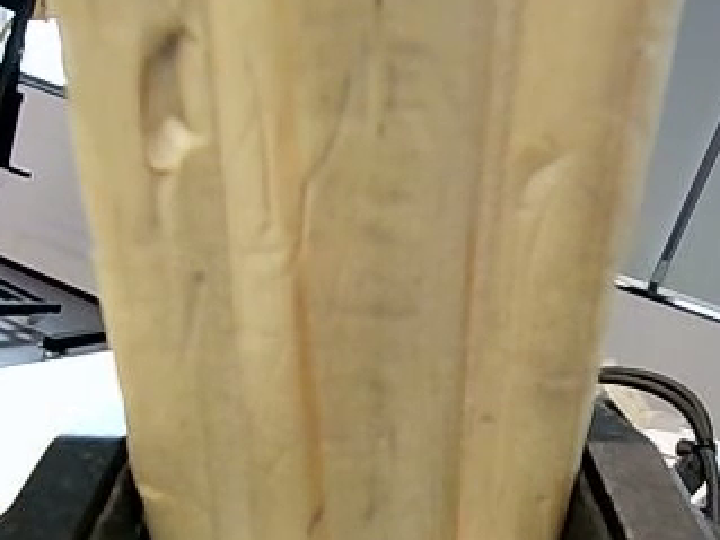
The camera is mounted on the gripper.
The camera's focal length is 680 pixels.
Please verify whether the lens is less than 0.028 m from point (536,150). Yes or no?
no
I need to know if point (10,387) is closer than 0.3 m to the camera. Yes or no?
no
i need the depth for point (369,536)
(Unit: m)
about 0.061 m
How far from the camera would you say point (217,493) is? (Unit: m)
about 0.061 m
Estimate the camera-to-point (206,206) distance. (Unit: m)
about 0.051 m
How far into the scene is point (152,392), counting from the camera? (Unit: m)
about 0.059 m
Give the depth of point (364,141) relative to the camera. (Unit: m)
about 0.048 m
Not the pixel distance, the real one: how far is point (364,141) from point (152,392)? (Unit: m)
about 0.029 m
